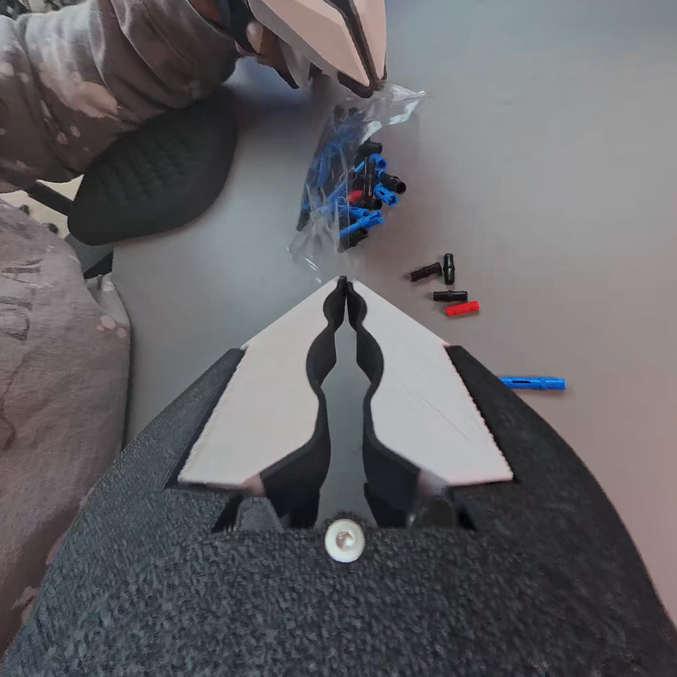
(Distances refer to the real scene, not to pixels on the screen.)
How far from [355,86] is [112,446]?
0.771 feet

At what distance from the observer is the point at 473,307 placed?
0.163 metres

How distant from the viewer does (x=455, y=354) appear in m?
0.093

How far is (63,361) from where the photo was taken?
211mm

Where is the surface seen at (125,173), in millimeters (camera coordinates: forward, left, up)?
(305, 187, 147)

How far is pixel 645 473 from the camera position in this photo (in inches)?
4.91

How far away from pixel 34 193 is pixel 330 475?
528 mm

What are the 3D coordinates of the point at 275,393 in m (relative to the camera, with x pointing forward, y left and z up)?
(0.083, 0.014, -0.012)

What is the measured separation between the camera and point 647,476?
0.124 meters

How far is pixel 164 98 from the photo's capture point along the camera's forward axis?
287 mm

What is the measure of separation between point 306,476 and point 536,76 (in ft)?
0.810

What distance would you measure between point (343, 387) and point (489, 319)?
0.080 meters

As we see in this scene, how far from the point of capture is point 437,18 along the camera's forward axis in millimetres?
235

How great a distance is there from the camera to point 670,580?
11.5 cm

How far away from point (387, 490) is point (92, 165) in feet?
1.363

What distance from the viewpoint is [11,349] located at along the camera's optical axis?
192 millimetres

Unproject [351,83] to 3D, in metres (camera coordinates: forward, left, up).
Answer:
(0.138, -0.006, 0.107)

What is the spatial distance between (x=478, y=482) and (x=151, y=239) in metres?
0.311
